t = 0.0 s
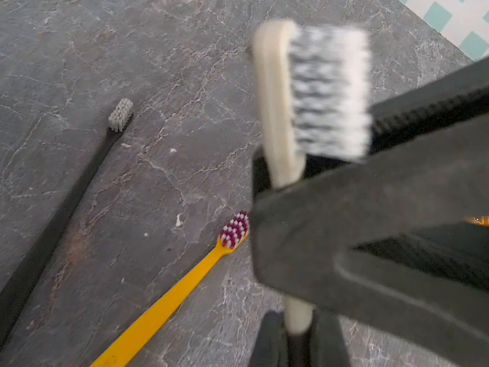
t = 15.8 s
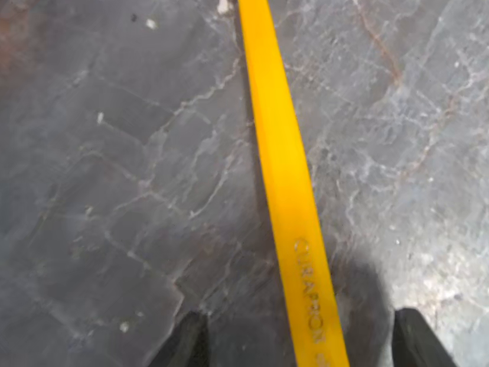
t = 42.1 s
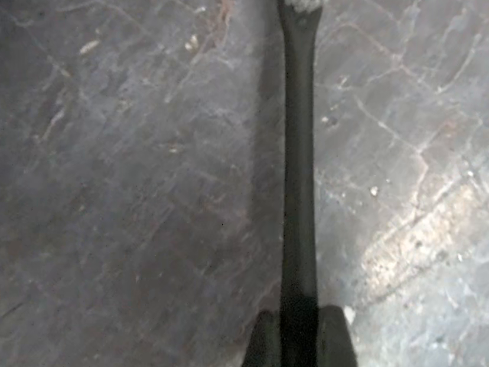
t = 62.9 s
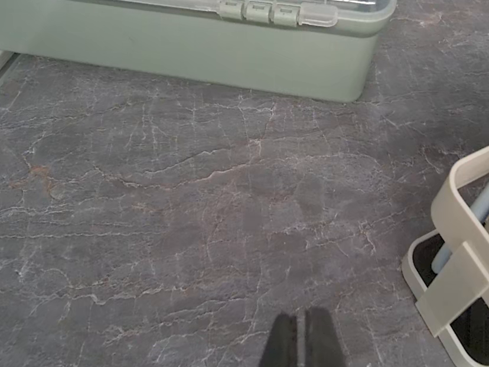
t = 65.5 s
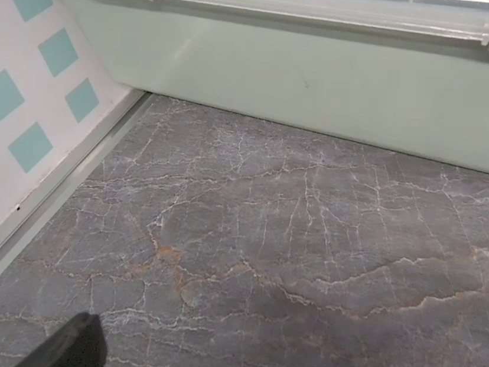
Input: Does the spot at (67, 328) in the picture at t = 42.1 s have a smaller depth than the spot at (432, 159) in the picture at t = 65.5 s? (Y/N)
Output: Y
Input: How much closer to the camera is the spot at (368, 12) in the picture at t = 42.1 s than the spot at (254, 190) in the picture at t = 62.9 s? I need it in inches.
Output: 9.1
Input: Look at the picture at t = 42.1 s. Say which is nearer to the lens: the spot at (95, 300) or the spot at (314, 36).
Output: spot at (314, 36)
